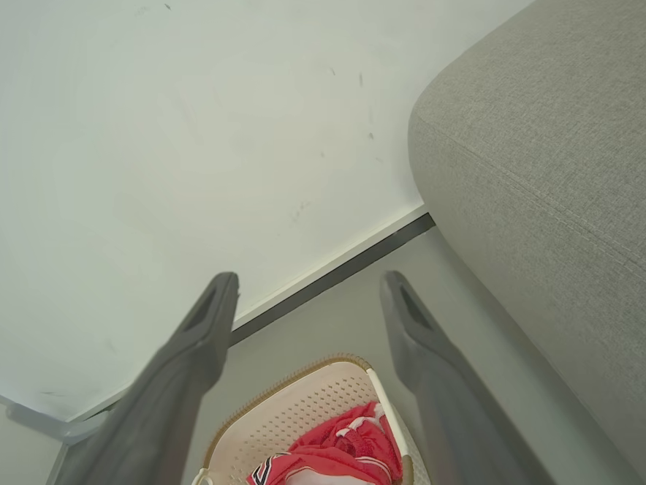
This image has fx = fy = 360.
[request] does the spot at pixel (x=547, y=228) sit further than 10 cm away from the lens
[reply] yes
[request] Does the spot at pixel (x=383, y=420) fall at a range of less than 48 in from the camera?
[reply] yes
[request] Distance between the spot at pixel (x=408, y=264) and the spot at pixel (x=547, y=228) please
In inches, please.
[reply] The distance from the spot at pixel (x=408, y=264) to the spot at pixel (x=547, y=228) is 22.9 in.
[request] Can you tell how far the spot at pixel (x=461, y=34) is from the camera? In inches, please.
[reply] The spot at pixel (x=461, y=34) is at a depth of 25.4 in.
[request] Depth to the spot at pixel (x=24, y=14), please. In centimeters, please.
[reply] From the lens, the spot at pixel (x=24, y=14) is about 51.4 cm away.
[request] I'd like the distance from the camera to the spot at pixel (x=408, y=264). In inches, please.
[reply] The z-distance from the camera to the spot at pixel (x=408, y=264) is 33.0 in.
